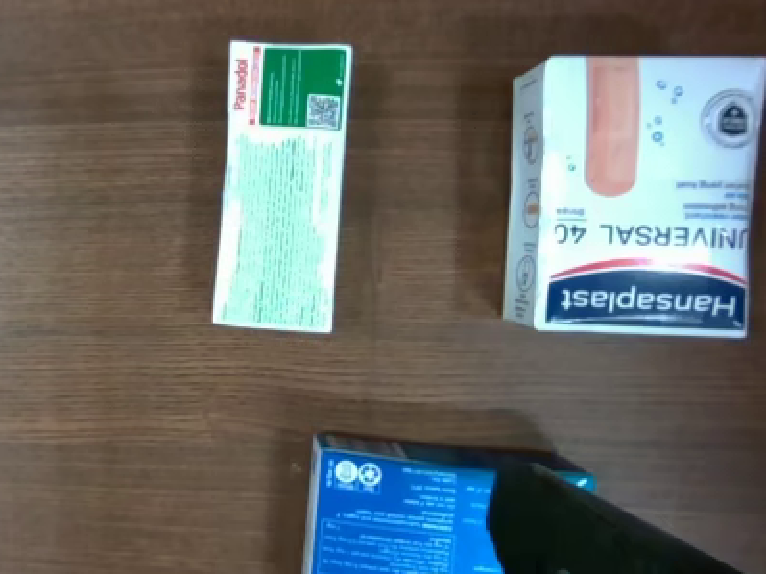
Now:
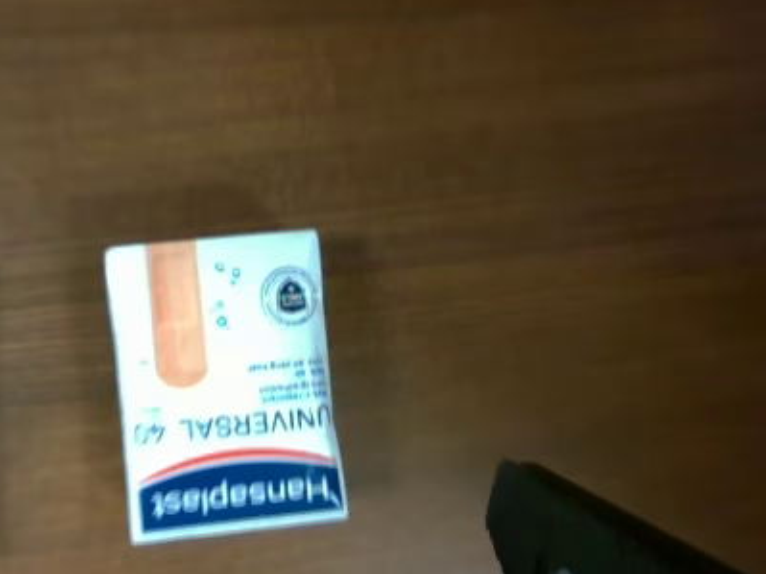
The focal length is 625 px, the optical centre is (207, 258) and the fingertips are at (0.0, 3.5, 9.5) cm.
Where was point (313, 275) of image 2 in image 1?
[757, 102]
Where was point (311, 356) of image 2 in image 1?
[743, 180]
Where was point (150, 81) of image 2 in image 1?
out of view
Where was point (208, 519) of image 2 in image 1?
[612, 316]
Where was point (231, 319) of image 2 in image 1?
[667, 136]
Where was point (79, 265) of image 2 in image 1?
[467, 83]
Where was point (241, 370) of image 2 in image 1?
[669, 185]
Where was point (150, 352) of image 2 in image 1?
[581, 159]
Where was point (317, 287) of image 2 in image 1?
[758, 114]
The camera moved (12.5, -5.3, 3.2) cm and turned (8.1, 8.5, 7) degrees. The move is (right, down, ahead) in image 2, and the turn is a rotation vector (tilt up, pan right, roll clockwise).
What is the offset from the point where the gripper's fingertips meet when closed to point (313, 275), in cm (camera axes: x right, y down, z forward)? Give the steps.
In image 1: (757, 102)
Lens distortion: small
With the camera's turn undone = (757, 102) rotated by (-8.1, -8.5, -7) degrees = (584, 153)
Parallax in x = 584 - 313 = 271 px
Pixels from centre = 584 - 207 = 377 px
Depth = (focal length × move right - pixels from centre × move ahead) / parallax = (625 × 12.5 - 377 × 3.2) / 271 = (7812.5 - 1206.4) / 271 = 6606.1 / 271 = 24.4 cm
Right of the camera = (x - centre x) × depth / focal length = (313 - 207) × 24.4 / 625 = 4.1 cm
Down from the camera = (y - centre y) × depth / focal length = (275 - 258) × 24.4 / 625 = 0.7 cm
Offset = (right, down, depth) - fingertips = (4.1, 0.7, 24.4) - (0.0, 3.5, 9.5) = (4.1, -2.8, 14.9) cm
Would closing now pinch that exact spot? no
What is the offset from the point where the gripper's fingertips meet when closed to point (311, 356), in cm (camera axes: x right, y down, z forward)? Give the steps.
In image 1: (743, 180)
Lens distortion: small
With the camera's turn undone = (743, 180) rotated by (-8.1, -8.5, -7) degrees = (587, 220)
Parallax in x = 587 - 311 = 276 px
Pixels from centre = 587 - 207 = 380 px
Depth = (focal length × move right - pixels from centre × move ahead) / parallax = (625 × 12.5 - 380 × 3.2) / 276 = (7812.5 - 1216) / 276 = 6596.5 / 276 = 23.9 cm
Right of the camera = (x - centre x) × depth / focal length = (311 - 207) × 23.9 / 625 = 4.0 cm
Down from the camera = (y - centre y) × depth / focal length = (356 - 258) × 23.9 / 625 = 3.7 cm
Offset = (right, down, depth) - fingertips = (4.0, 3.7, 23.9) - (0.0, 3.5, 9.5) = (4.0, 0.2, 14.4) cm
Would closing now pinch that exact spot? no
